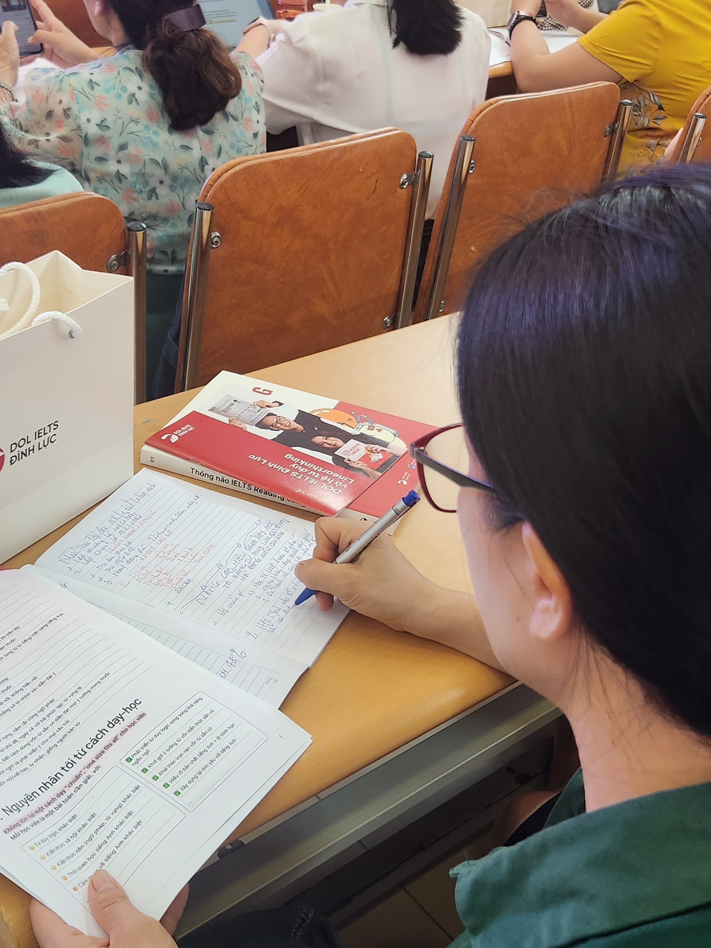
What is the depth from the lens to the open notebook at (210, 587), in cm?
88.0
